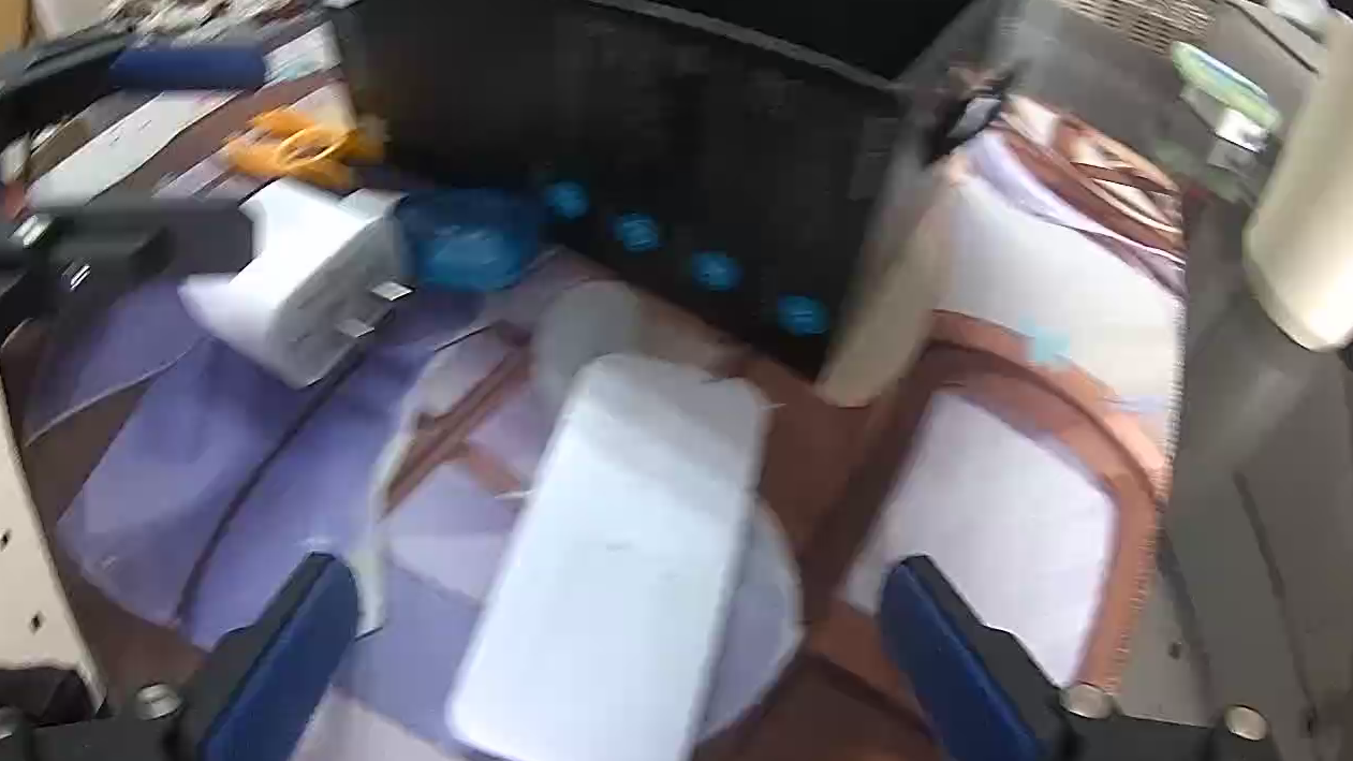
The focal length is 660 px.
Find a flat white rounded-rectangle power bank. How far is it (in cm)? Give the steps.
Pixel: (617, 574)
Edge pixels: (512, 540), (728, 599)
Size in the image = sqrt((728 - 512)^2 + (599 - 540)^2) = 224 px
True size: about 4.1 cm
Depth = focal length * true size / size in the image = 660 * 4.1 / 224 = 12.1 cm
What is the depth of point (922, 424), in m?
0.14
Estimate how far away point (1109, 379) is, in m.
0.15
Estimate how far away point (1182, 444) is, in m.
0.14
